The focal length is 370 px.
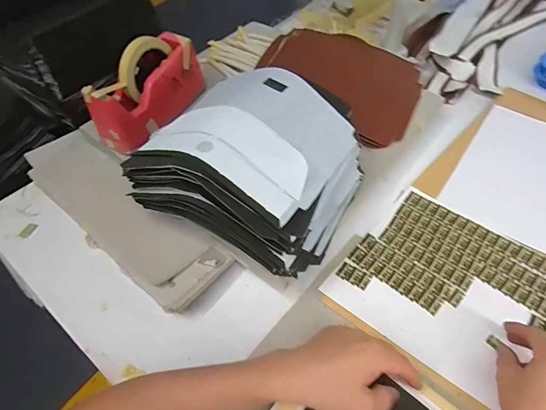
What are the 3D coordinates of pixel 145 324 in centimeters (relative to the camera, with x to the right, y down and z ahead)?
(-16.6, 15.6, 47.6)

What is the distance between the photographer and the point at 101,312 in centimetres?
48.4

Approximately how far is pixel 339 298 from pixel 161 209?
25.7 centimetres

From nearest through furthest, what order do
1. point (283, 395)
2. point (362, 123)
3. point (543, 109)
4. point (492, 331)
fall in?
point (283, 395), point (492, 331), point (362, 123), point (543, 109)

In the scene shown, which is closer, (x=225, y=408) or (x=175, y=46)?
(x=225, y=408)

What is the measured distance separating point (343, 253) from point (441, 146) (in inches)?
10.83

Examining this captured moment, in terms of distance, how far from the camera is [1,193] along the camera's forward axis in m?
0.581

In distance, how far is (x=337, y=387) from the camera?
0.344 metres

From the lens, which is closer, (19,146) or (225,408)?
(225,408)

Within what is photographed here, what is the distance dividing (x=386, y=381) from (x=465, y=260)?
22.5 centimetres

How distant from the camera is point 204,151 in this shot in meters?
0.384

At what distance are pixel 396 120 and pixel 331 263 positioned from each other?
0.255 m

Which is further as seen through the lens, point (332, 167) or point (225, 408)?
point (332, 167)

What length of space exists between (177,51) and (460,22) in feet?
2.056

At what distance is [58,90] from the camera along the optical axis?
1.981ft

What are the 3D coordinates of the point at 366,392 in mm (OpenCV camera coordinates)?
(89, 177, 347)

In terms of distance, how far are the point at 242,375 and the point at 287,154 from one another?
23.6 cm

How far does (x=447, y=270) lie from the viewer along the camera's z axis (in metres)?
0.505

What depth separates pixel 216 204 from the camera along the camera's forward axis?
0.393m

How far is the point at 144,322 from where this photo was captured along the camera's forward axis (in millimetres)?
478

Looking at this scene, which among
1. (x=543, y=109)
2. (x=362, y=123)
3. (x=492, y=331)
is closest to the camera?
(x=492, y=331)

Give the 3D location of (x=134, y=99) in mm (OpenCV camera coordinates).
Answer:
(-212, -161, 565)

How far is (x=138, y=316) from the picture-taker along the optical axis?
1.581ft
